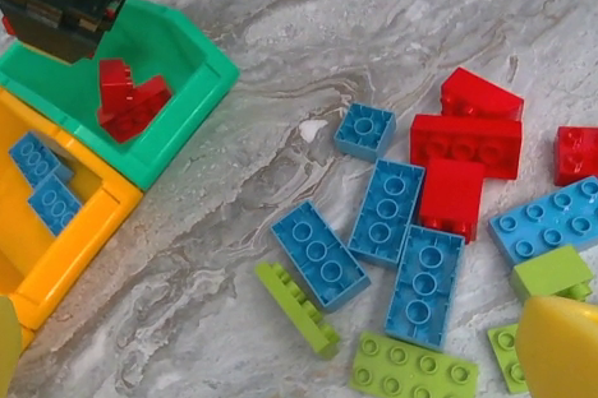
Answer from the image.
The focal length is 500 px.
- Would taping a card over the right half of the image leave the lime brick at [422, 379] mostly uncovered?
(a) no
(b) yes
- (a) no
- If the photo is revealed on screen with an upward wipe, which of the lime brick at [422, 379] or the blue brick at [334, 276] shows up first?
(a) the blue brick
(b) the lime brick
- (b) the lime brick
- Scanning this image right to left, as in Arabic, would you reach the lime brick at [422, 379] after or before the centre?
(a) after
(b) before
- (b) before
